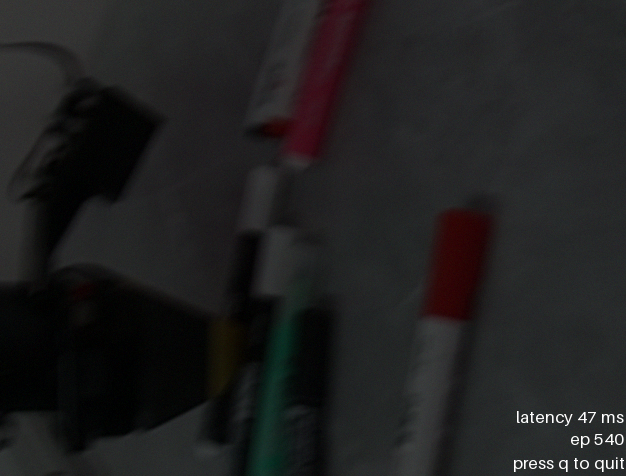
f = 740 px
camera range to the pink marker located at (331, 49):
33.6 centimeters
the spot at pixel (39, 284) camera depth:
29.4 centimeters
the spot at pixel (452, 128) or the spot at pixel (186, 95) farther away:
the spot at pixel (186, 95)
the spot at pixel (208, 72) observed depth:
45.5 centimeters
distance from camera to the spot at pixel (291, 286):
32.8 centimeters
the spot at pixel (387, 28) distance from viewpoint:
32.5 centimeters
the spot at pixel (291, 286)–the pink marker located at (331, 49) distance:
10.9 centimeters
